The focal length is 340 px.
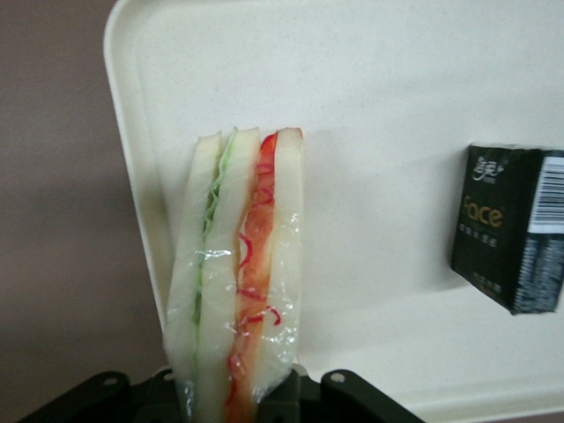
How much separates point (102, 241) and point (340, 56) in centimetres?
16.3

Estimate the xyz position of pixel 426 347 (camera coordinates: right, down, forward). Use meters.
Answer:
(0.090, 0.084, 0.216)

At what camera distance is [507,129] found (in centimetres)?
18.6

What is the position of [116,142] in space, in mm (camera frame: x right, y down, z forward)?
(-88, -39, 179)

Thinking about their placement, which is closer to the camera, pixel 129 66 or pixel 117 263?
pixel 129 66

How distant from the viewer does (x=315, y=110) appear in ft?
0.586

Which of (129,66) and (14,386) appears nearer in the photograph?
(129,66)

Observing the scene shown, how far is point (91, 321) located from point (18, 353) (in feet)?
0.158

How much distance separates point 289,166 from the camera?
0.443 feet

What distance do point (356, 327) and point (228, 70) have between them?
0.164 meters

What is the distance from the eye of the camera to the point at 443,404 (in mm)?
226

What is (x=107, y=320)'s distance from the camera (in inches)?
7.94

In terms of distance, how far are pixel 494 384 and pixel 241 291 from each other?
0.697 ft

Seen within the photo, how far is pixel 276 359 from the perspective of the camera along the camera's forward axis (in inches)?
3.97

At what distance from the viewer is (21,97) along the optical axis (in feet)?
0.563

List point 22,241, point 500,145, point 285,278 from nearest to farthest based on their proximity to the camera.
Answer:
point 285,278 < point 500,145 < point 22,241

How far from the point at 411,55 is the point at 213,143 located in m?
0.111

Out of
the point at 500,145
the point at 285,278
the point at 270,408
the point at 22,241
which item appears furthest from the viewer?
the point at 22,241

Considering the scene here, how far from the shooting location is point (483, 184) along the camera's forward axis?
0.555 ft

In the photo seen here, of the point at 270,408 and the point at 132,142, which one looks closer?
the point at 270,408

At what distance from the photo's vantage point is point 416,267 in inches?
7.98

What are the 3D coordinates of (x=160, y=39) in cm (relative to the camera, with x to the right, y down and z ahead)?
(-6.1, -8.7, 16.6)

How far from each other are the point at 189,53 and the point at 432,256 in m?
0.174
